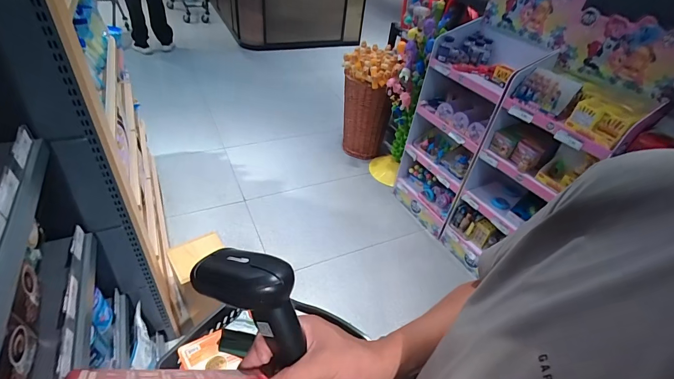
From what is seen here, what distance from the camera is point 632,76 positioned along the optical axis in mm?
1179

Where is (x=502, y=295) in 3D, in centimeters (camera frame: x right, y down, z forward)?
(14.3, 9.1, 29.6)

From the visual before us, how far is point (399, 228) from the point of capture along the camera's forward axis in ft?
6.603

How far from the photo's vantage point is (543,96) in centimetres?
126.7

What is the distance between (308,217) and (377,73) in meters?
0.942

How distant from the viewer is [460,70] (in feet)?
5.162

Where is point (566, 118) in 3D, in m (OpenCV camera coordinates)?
(0.811, -0.250, 1.214)

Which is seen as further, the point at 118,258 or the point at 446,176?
the point at 446,176

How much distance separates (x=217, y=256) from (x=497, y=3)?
159.1 cm

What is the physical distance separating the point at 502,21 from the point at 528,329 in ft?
5.215

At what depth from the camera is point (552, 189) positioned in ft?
4.509

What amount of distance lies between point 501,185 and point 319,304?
3.558ft

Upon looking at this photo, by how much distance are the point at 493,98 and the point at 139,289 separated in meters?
1.568

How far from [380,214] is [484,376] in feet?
6.061

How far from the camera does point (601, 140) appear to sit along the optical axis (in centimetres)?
114.9

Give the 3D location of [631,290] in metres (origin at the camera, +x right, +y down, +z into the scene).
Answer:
(0.173, 0.059, 0.203)

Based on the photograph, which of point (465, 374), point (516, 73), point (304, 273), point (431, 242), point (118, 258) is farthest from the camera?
point (431, 242)

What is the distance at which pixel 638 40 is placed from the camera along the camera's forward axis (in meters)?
1.117

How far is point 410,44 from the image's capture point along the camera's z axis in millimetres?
1746

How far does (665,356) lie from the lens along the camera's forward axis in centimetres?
17.1

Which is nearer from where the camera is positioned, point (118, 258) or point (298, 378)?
point (298, 378)

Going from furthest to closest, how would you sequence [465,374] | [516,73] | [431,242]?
[431,242] → [516,73] → [465,374]

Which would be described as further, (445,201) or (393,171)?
(393,171)
